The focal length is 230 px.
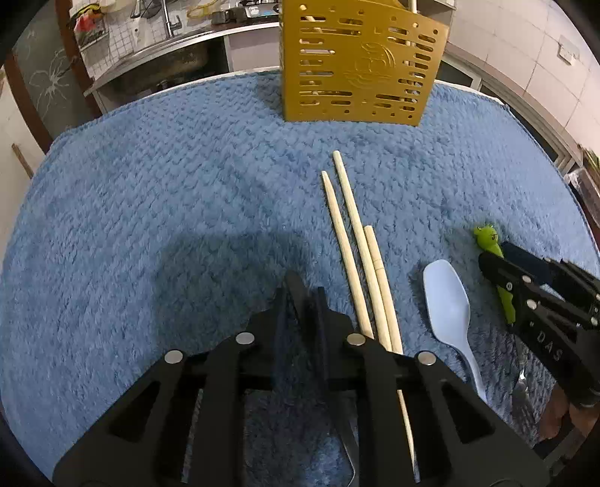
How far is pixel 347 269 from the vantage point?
5.19 inches

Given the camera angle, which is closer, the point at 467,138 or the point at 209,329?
the point at 209,329

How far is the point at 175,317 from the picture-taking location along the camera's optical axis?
0.117m

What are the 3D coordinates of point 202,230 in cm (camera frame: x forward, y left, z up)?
(14.6, 6.5, 0.6)

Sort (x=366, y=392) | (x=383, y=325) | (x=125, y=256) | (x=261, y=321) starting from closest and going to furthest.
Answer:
(x=366, y=392) → (x=261, y=321) → (x=383, y=325) → (x=125, y=256)

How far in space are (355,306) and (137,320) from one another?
134 millimetres

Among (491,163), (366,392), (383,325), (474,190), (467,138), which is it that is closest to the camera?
(366,392)

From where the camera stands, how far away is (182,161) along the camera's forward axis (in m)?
0.181

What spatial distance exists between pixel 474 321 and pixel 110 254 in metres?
0.268

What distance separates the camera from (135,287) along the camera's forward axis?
12.5 cm

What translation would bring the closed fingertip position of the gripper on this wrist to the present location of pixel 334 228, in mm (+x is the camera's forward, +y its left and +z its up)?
(17, -22, 41)

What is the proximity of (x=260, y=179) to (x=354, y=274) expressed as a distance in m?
0.096

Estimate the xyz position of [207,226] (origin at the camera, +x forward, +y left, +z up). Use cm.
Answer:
(14.7, 6.2, 0.9)

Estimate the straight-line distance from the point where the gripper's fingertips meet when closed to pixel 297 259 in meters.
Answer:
0.023

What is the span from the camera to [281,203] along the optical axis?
0.514 feet

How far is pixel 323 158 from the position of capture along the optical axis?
0.180m

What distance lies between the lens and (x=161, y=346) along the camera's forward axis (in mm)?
108

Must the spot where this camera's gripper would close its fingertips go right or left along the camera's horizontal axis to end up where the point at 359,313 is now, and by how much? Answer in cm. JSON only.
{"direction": "right", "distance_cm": 3.2}

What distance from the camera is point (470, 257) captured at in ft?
0.453

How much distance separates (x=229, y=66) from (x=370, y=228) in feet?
3.305

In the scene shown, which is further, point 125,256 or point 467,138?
point 467,138

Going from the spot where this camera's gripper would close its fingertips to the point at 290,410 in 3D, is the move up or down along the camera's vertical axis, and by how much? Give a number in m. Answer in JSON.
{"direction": "down", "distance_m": 0.053}

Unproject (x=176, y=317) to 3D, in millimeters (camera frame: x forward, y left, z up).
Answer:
(117, 72, -46)

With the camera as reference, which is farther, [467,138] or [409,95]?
[467,138]

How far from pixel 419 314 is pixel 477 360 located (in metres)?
0.059

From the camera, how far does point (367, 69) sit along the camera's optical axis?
160 mm

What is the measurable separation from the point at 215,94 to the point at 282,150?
0.521 ft
